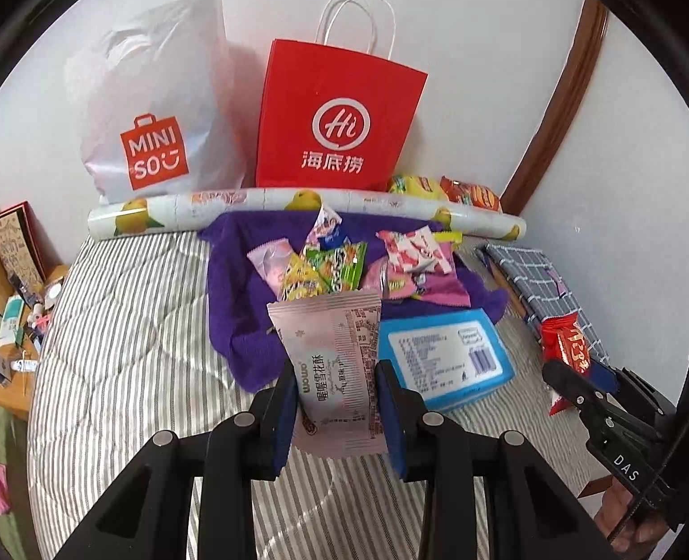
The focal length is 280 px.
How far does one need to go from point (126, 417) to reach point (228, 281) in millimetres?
170

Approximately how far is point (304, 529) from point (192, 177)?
412 millimetres

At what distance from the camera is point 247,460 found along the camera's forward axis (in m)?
0.059

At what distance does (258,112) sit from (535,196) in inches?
28.88

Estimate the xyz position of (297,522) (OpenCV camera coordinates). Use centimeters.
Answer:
(-3.5, 18.4, 14.7)

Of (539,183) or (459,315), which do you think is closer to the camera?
(459,315)

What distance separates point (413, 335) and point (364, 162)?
11.69 inches

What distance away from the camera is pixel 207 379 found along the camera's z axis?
217 mm

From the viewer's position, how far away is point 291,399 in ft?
0.315

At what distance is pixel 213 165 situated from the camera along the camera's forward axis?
328 millimetres

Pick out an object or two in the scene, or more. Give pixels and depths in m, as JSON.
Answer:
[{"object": "white plastic bag", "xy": [158, 116], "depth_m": 0.235}, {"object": "fruit-printed roll", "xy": [252, 201], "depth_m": 0.345}, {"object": "blue box", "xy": [450, 358], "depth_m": 0.225}, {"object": "purple cloth", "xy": [239, 309], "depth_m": 0.251}, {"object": "red paper bag", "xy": [338, 121], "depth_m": 0.349}, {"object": "pale pink snack packet", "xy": [331, 345], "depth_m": 0.108}]

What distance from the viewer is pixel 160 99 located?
21.8 centimetres

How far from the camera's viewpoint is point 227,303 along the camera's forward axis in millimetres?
233

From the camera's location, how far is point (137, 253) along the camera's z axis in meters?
0.296

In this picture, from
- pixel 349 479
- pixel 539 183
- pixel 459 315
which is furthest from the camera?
pixel 539 183

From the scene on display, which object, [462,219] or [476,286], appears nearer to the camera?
[476,286]

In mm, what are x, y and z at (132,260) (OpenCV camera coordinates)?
(-280, -30, 287)

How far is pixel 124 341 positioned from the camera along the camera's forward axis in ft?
0.698
